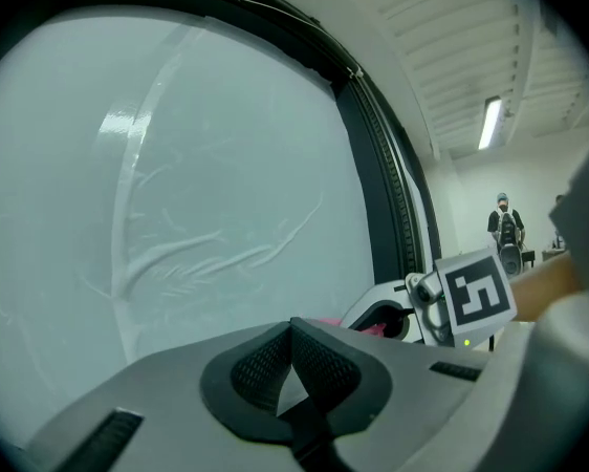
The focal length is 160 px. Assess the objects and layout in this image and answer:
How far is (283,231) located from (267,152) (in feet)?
0.340

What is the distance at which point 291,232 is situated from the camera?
7.44 inches

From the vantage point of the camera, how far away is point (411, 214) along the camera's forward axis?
28.8 cm

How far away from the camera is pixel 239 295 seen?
13.2cm

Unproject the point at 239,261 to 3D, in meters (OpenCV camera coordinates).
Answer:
(-0.051, 0.024, 0.139)

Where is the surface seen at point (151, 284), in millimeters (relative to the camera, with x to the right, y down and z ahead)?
(-105, 35, 88)

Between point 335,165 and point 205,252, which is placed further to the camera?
point 335,165

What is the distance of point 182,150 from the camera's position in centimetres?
12.0

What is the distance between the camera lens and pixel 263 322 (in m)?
0.140

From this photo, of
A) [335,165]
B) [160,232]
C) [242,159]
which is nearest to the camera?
[160,232]

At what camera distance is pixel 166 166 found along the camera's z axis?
109mm

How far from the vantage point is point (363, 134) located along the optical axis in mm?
349

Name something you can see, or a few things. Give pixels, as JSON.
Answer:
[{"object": "glass", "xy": [161, 189]}]

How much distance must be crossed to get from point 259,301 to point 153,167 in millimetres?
156

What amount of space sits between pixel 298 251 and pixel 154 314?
0.155m

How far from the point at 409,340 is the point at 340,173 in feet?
0.958

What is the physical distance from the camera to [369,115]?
33.8 centimetres

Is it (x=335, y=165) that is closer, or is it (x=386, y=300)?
(x=386, y=300)
